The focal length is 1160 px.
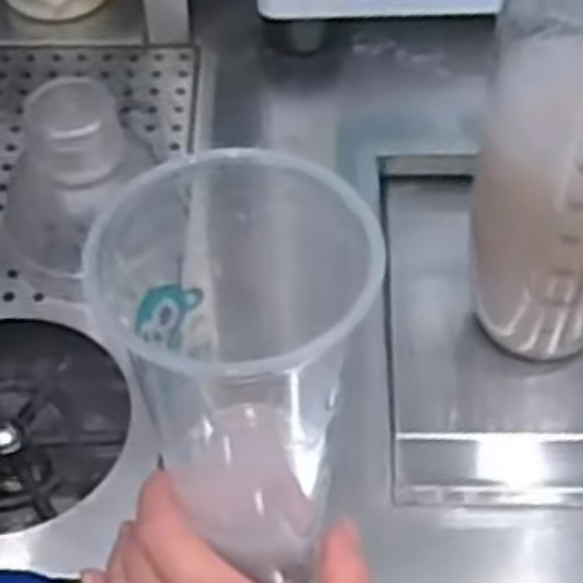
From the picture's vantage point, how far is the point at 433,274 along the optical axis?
2.137 ft

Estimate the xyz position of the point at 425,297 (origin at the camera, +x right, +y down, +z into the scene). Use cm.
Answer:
(7.5, 0.4, 65.3)

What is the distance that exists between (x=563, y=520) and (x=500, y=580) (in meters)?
0.057

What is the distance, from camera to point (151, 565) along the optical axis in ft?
1.342

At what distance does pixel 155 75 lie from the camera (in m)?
0.658

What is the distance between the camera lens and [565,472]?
693mm

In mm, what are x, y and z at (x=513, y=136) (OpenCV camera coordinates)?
(90, -62, 478)

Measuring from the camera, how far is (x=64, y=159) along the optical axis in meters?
0.535

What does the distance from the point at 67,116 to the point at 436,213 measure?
22.1 centimetres

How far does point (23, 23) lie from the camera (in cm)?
69.4

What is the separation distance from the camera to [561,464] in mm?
693

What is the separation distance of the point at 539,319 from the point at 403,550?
234 mm

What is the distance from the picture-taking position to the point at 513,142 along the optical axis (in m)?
0.479

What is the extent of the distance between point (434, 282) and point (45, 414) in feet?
0.775

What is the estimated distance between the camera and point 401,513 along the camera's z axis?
72.3cm

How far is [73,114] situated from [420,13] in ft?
0.707

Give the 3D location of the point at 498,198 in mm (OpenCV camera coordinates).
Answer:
(88, -39, 502)

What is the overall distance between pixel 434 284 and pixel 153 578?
0.971ft
